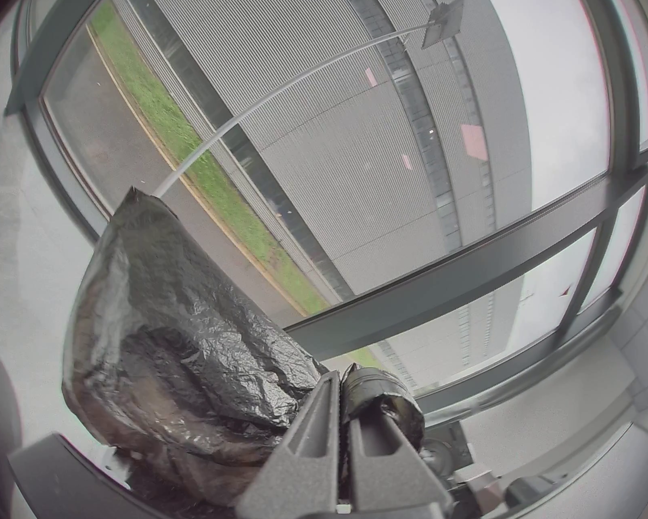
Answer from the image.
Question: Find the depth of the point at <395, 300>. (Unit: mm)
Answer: ~711 mm

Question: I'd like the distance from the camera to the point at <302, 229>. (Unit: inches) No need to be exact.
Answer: ~25 in

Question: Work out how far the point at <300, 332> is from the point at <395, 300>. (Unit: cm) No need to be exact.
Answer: ~38 cm

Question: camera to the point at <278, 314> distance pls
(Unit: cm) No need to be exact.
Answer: ~77 cm

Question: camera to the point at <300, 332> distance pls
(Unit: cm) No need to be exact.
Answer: ~78 cm

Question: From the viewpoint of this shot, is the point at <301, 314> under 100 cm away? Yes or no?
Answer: yes

